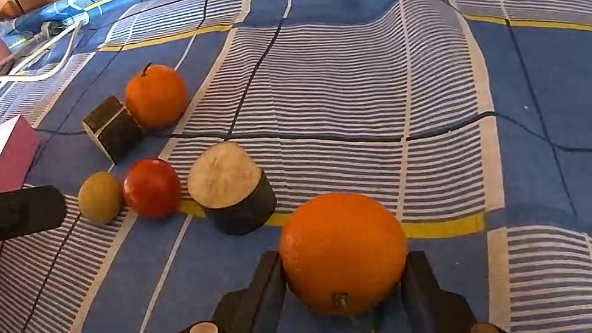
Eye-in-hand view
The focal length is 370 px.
1. How much is the width of the large orange seen at (341, 245) in inches? Leave out the unit.
1.5
2. how far is it the large orange seen at (341, 245) to the red tomato seen at (152, 185)
Give it in inches. Leave out the unit.
4.0
3. How far back from the lens is the red tomato in inches? Leave out the unit.
6.1
4. How far into the scene is the large orange seen at (341, 245), counting from the camera in inches? Leave out the unit.
4.1
